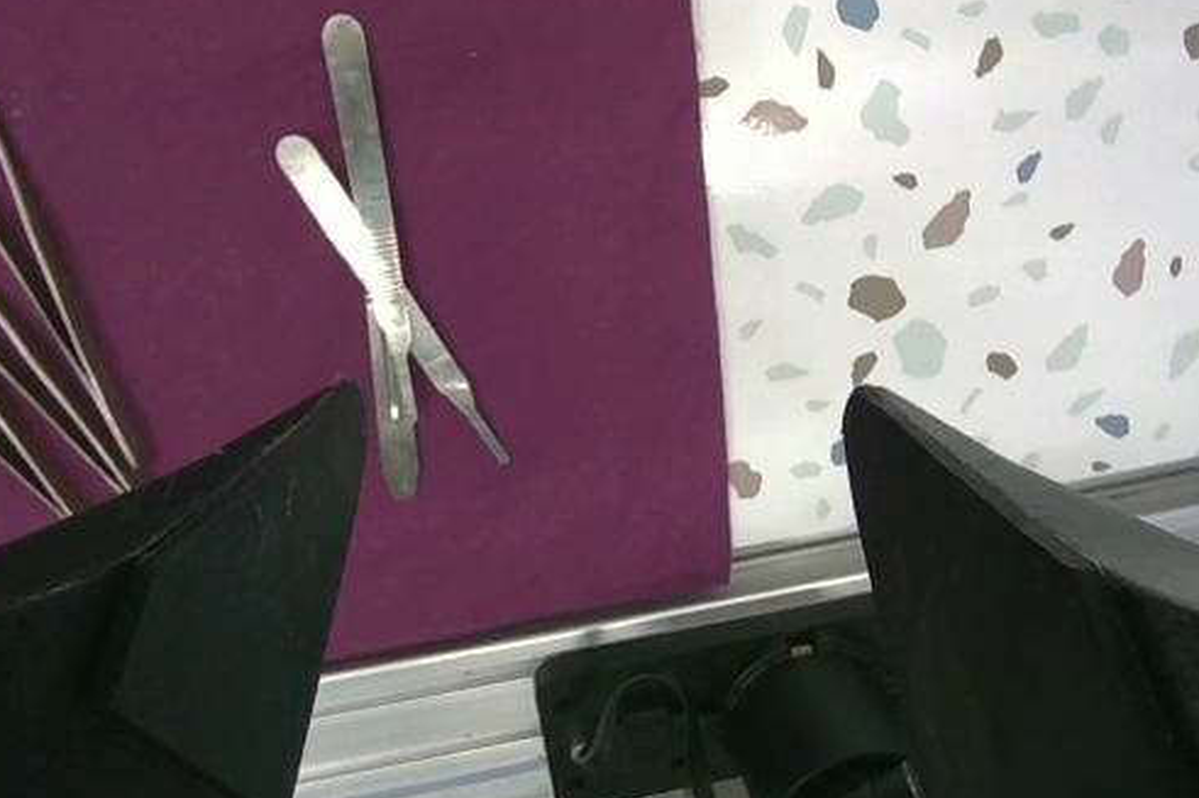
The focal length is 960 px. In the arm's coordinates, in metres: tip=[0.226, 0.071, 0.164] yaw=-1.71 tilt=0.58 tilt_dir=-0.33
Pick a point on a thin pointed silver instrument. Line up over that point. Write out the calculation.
Thin pointed silver instrument: pixel (32, 474)
Spot straight below the gripper: (545, 206)
Offset right in the image ≈ -0.162 m
Offset up in the image ≈ -0.081 m
Image right, in the arm's axes = (cos(yaw), sin(yaw)) = (cos(-1.71), sin(-1.71)) = (-0.139, -0.990)
Image up, in the arm's axes = (-sin(yaw), cos(yaw)) = (0.990, -0.139)
Move = offset right × image right + offset up × image up = -0.162 × (-0.139, -0.990) + (-0.081) × (0.990, -0.139) = (-0.058, 0.172) m
Target = tip + move = (0.226, 0.071) + (-0.058, 0.172) = (0.168, 0.243) m
Length of the move = √((-0.058)² + 0.172²) = 0.182 m
Lined up before moving (within 0.02 m)? 0.182 ≥ 0.02, so no
